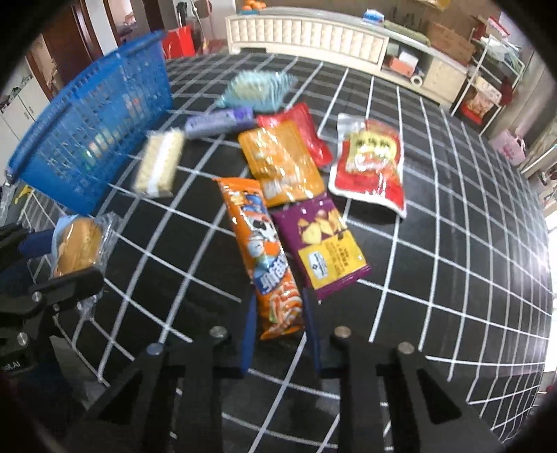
(1) How far off is the surface at x=233, y=163 from the orange snack pack @ x=263, y=251? No need to be exact.
Solution: The distance from the orange snack pack @ x=263, y=251 to the surface at x=233, y=163 is 126 mm.
(2) Answer this for the image: the orange snack pack @ x=263, y=251 closer to the camera than the checkered table @ x=435, y=278? Write 1 for yes and 0 for no.
Solution: 1
(3) What's the camera's distance to the surface at x=233, y=163? No need to be exact.
Solution: The distance between the camera and the surface at x=233, y=163 comes out to 203 mm.
